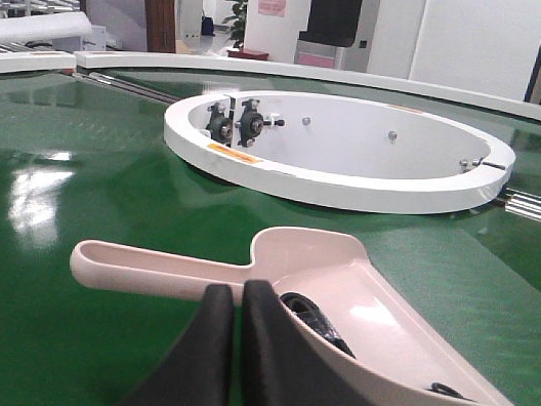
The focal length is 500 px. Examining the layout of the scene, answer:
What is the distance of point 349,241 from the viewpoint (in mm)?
498

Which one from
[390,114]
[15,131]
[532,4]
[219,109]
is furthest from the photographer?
[532,4]

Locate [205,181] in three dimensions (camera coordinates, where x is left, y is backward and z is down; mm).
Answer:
(87, -665, -28)

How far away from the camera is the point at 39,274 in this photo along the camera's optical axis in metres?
0.418

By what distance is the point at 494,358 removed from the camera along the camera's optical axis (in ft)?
1.342

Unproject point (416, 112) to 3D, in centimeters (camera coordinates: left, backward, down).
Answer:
(-31.5, -112.1, -19.8)

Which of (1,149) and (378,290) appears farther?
(1,149)

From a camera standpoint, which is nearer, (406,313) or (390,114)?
(406,313)

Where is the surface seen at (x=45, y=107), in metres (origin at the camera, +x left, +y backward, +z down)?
(0.416, -0.911, -0.177)

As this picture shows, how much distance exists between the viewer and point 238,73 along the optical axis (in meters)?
1.624

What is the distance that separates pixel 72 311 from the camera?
1.247ft

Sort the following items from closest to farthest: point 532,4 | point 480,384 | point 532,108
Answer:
point 480,384
point 532,108
point 532,4

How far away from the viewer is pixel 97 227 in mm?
513

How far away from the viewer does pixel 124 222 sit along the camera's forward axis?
1.738ft

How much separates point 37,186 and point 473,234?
524 mm

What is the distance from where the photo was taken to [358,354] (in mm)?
381

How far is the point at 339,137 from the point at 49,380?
3.112 feet

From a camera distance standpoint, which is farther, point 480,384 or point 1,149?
point 1,149

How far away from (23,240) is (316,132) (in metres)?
0.811

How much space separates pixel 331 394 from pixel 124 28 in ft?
6.935

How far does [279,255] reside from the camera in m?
0.445

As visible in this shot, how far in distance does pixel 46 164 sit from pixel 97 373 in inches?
16.01

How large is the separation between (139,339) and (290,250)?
0.513ft
